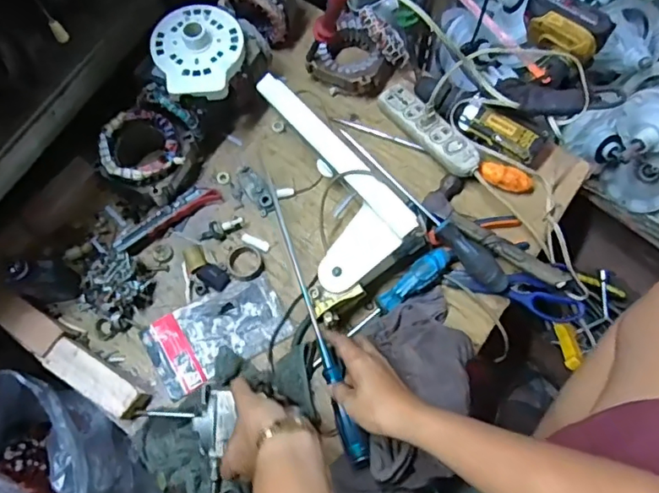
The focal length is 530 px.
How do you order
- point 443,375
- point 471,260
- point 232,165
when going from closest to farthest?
point 443,375 → point 471,260 → point 232,165

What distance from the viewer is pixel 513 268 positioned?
0.704 m

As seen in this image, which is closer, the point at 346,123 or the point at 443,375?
the point at 443,375

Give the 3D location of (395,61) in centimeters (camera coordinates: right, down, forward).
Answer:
(9.5, -26.5, 75.8)

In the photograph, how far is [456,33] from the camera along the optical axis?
2.860ft

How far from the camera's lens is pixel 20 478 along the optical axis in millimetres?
752

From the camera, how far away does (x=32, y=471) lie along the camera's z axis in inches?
30.14

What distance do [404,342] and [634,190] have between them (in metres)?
0.516

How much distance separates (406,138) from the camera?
2.513 ft

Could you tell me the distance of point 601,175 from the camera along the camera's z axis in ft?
2.957

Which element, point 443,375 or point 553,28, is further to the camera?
point 553,28

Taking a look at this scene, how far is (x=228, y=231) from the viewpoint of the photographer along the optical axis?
72.7 centimetres

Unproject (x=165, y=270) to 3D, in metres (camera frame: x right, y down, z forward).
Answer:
(-0.219, 0.032, 0.714)

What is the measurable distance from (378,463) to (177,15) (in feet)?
1.984

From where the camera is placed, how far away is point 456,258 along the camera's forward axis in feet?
2.237

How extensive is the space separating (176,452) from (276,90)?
467 millimetres

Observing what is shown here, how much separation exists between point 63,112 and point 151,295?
0.276 metres

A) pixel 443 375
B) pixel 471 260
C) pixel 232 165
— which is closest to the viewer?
pixel 443 375

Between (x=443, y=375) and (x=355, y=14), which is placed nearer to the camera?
(x=443, y=375)

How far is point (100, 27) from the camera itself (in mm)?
758

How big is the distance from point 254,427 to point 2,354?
1.853 feet

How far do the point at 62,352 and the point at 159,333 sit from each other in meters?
0.112

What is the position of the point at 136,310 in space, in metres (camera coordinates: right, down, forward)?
(-0.250, 0.082, 0.692)
